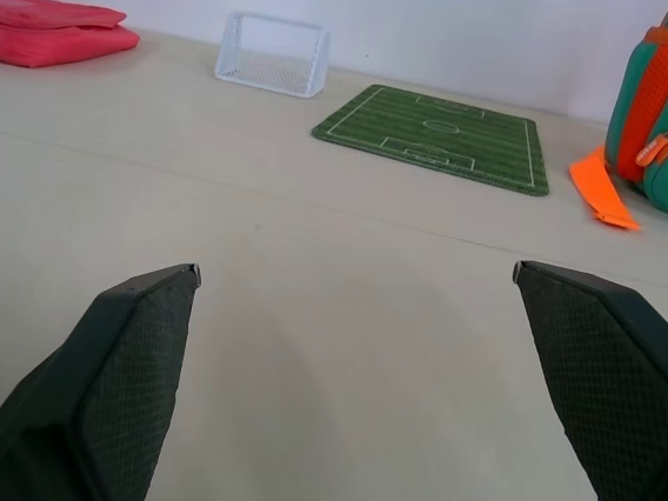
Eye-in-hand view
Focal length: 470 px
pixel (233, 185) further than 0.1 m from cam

Yes

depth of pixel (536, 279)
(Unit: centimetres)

9.4 cm

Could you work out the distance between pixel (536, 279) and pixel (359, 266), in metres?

0.137 m

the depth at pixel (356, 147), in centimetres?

36.8 cm

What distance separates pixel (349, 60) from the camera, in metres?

0.578 m

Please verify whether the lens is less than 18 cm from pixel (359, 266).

No

